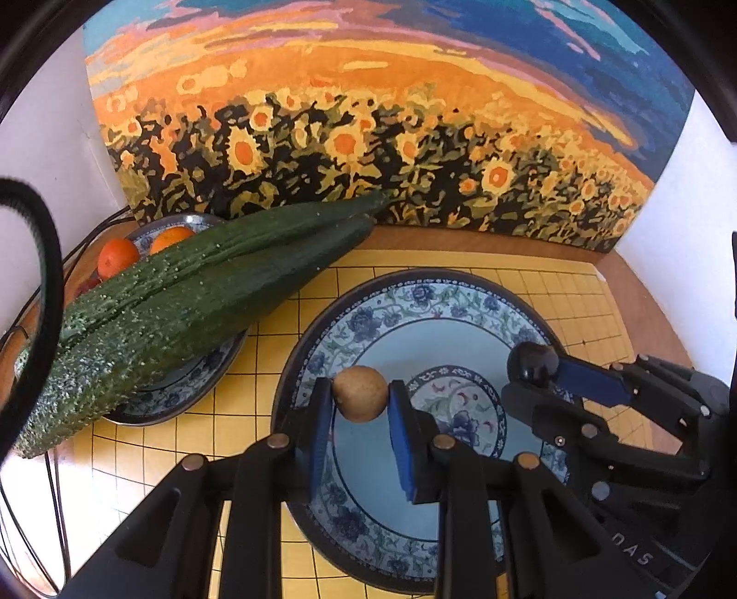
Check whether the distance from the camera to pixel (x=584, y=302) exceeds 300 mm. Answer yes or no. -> no
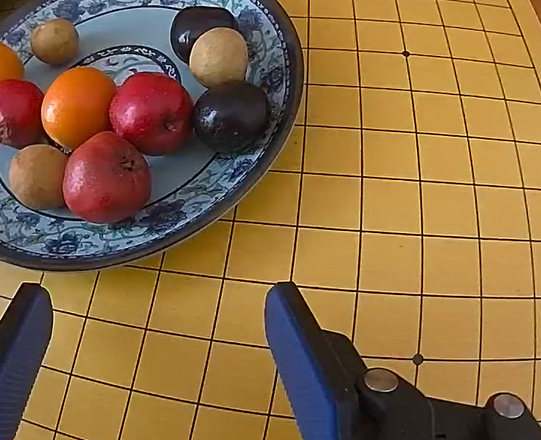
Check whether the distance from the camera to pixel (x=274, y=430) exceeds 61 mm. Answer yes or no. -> yes
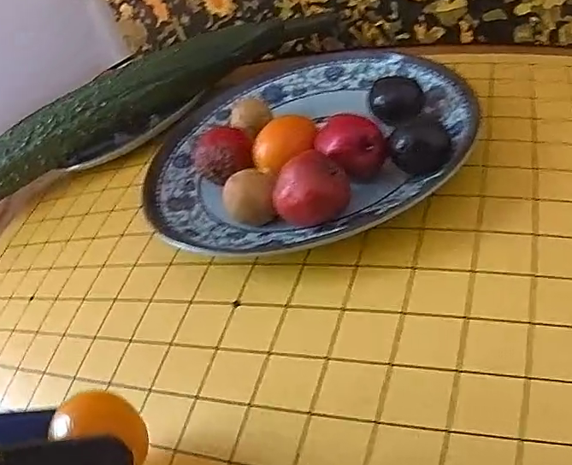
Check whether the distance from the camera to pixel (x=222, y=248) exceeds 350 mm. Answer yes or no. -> no
